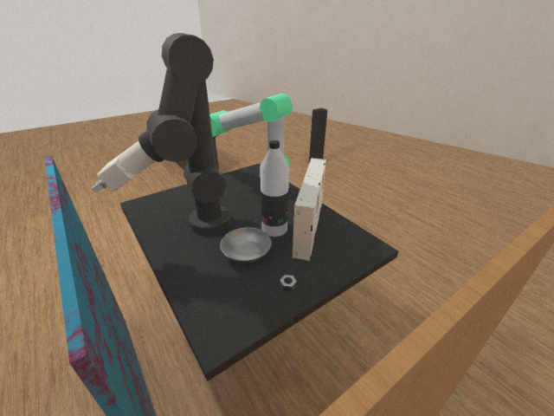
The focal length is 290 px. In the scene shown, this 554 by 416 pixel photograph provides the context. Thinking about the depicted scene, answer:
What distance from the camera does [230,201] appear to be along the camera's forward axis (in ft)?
3.789

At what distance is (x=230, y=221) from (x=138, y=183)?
1948 mm

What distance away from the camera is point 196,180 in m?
0.865

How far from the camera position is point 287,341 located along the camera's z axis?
1342 millimetres

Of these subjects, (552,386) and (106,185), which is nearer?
(106,185)

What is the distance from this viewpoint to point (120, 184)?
2.504ft

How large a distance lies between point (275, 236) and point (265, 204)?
12.4cm

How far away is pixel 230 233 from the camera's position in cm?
92.1

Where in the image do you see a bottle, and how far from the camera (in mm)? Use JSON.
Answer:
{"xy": [274, 191], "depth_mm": 877}

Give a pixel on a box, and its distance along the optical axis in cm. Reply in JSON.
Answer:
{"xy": [308, 209], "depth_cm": 77.6}

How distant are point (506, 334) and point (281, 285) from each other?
1.290 meters

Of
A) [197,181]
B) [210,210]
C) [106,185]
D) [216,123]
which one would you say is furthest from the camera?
[216,123]

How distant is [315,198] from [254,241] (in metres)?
0.254

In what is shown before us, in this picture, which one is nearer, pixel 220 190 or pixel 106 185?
pixel 106 185

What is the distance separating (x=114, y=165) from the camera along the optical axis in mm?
736

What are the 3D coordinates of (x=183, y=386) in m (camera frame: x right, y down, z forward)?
(-0.376, 0.722, 1.173)

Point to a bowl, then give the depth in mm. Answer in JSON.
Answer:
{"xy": [245, 244], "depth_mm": 927}

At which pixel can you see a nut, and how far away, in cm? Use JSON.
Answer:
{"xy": [287, 280], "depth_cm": 79.6}

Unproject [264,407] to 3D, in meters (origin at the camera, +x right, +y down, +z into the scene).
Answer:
(-0.048, 0.763, 1.111)

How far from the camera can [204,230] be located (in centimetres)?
96.1

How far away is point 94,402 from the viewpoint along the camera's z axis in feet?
3.688
